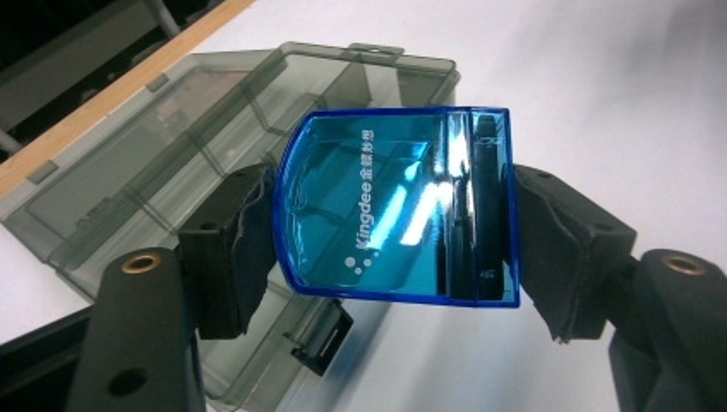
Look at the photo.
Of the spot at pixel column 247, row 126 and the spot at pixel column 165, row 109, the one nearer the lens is the spot at pixel column 247, row 126.
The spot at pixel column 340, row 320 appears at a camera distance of 15.8 centimeters.
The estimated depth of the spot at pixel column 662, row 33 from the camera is 25.2 centimeters.
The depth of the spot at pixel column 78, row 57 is 140.1 centimeters.
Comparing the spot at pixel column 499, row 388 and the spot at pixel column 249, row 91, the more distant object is the spot at pixel column 249, row 91.
